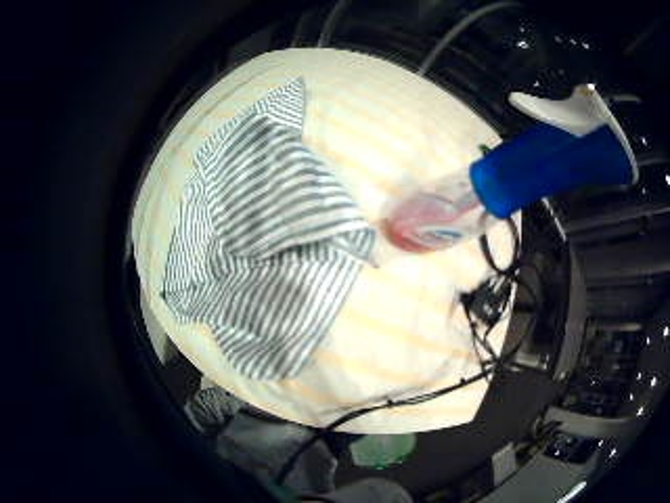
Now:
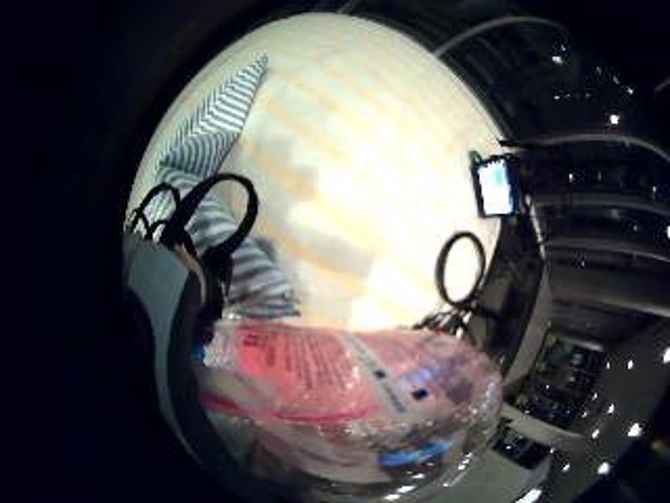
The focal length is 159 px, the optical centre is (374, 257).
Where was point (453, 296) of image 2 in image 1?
[500, 264]
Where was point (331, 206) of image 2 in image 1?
[390, 184]
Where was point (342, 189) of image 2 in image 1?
[395, 173]
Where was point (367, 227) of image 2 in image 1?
hidden
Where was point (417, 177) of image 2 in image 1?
[446, 164]
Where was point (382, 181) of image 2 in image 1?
[422, 167]
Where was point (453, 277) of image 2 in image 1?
[495, 246]
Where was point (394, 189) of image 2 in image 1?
[433, 173]
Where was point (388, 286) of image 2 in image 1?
[446, 250]
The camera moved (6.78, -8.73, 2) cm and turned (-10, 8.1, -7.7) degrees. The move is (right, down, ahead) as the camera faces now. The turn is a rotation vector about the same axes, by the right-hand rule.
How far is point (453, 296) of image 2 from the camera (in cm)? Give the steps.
In image 1: (500, 264)
Lens distortion: too large to triangulate
Depth ≈ 31.3 cm
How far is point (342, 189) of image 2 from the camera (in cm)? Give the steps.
In image 1: (395, 173)
Lens distortion: too large to triangulate
Depth ≈ 20.2 cm
